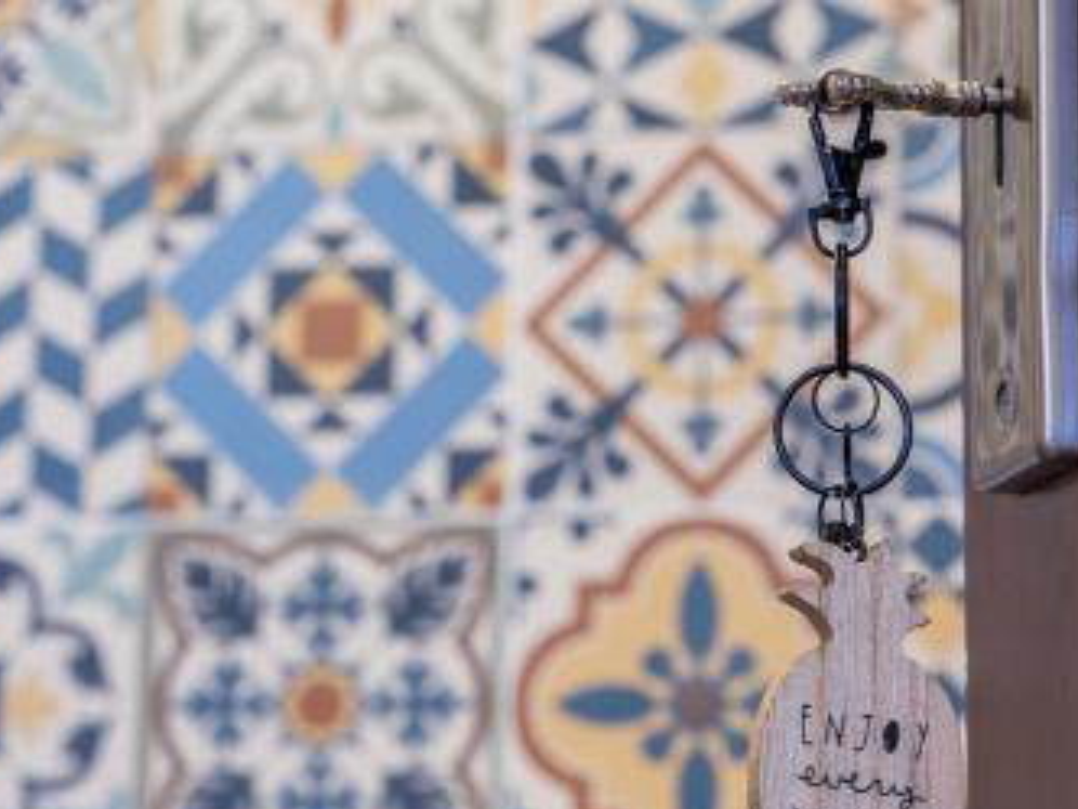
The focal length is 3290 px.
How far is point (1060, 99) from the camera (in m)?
0.677
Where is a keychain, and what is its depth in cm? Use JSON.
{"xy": [862, 674], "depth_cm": 71.2}
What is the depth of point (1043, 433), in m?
0.674
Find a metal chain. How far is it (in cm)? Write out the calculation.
Pixel: (842, 368)
Edge pixels: (845, 550), (862, 105)
Size in the image = sqrt((862 - 845)^2 + (550 - 105)^2) = 445 px
Real size ≈ 10.1 cm
Depth = focal length * real size / size in the image = 3290 * 10.1 / 445 = 74.7 cm
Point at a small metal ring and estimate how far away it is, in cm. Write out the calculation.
Pixel: (855, 485)
Edge pixels: (774, 440), (910, 423)
Size in the image = sqrt((910 - 774)^2 + (440 - 423)^2) = 137 px
Real size ≈ 3.1 cm
Depth = focal length * real size / size in the image = 3290 * 3.1 / 137 = 74.4 cm
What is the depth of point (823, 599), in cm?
71.7
